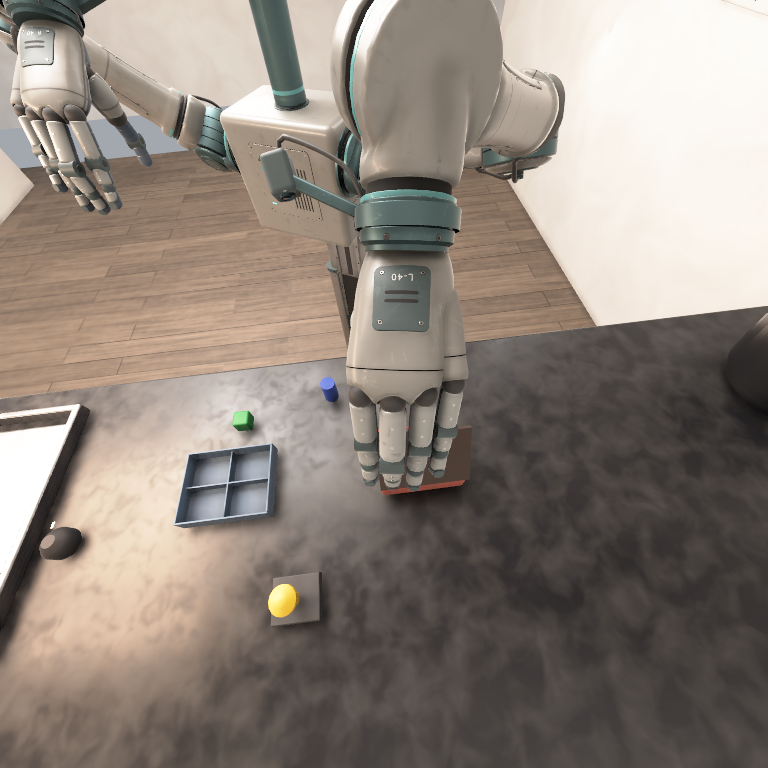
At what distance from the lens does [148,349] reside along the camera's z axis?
6.519 feet

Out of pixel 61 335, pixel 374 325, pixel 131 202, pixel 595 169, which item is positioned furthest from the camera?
pixel 131 202

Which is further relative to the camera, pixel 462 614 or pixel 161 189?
pixel 161 189

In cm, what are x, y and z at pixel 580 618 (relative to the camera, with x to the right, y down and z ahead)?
(27.6, 32.9, 45.6)

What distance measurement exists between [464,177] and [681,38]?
172.6 cm

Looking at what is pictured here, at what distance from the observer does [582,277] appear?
6.529ft

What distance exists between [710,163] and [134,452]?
2020 millimetres

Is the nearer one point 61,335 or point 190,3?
point 61,335

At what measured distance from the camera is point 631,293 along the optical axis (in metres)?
1.64

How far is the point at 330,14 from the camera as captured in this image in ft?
11.27

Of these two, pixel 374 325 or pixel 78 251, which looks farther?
pixel 78 251

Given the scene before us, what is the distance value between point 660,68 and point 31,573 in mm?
2491

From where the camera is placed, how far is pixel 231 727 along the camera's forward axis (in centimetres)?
41.5

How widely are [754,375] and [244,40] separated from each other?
5206mm

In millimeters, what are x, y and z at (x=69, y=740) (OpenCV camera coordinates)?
(-402, 456, 416)

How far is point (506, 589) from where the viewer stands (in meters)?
0.48

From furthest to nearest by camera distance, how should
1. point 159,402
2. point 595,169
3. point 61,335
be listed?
point 61,335 → point 595,169 → point 159,402

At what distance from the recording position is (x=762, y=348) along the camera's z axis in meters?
0.56

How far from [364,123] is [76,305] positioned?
2.96m

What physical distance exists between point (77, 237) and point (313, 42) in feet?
10.63

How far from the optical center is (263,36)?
21.23 inches

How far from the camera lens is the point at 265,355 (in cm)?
192.0

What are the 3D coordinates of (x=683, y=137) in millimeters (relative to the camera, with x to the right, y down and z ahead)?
(1189, -978, 1291)
